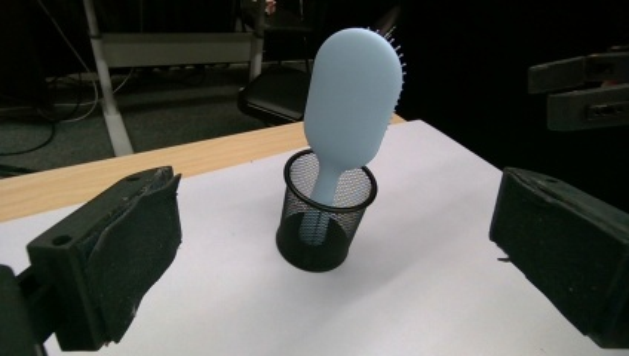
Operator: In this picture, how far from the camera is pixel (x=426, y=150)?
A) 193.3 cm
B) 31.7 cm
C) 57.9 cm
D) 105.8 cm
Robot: C
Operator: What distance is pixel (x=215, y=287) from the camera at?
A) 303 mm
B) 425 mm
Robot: A
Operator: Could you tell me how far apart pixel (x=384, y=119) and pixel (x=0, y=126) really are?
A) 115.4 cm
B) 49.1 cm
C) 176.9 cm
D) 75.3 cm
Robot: C
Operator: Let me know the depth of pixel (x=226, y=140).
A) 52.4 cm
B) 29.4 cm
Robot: A
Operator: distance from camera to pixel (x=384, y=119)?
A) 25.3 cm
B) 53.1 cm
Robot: A
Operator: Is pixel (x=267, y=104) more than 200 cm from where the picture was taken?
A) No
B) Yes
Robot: A
